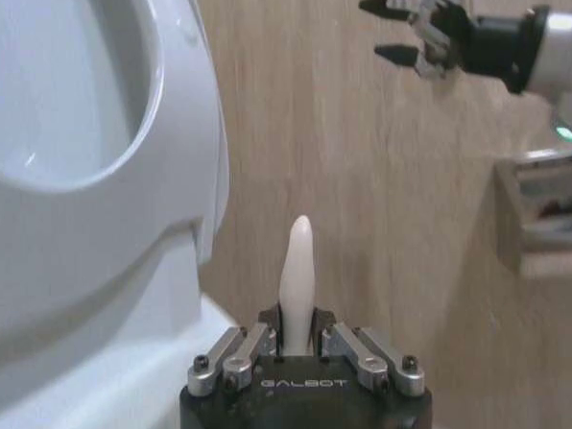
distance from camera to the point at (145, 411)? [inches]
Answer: About 9.3 in.
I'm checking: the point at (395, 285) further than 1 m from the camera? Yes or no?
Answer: no
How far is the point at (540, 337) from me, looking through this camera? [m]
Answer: 0.495 m, roughly.
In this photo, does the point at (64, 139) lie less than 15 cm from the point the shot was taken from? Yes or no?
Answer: no
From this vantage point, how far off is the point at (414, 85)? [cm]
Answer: It's roughly 53.6 cm from the lens.
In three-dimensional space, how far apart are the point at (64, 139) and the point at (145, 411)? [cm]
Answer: That's roughly 16.6 cm.
